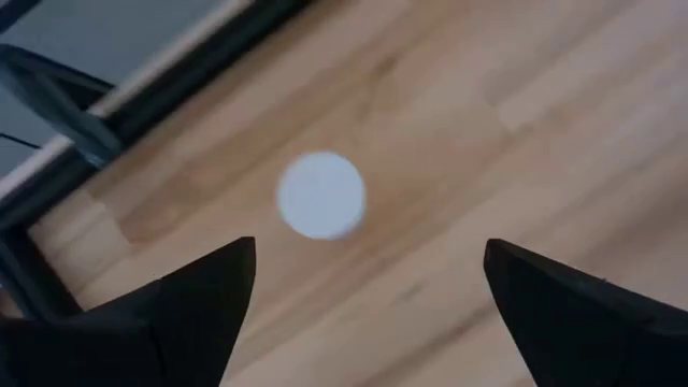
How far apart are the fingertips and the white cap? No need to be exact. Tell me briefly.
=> Distance is 8 centimeters.
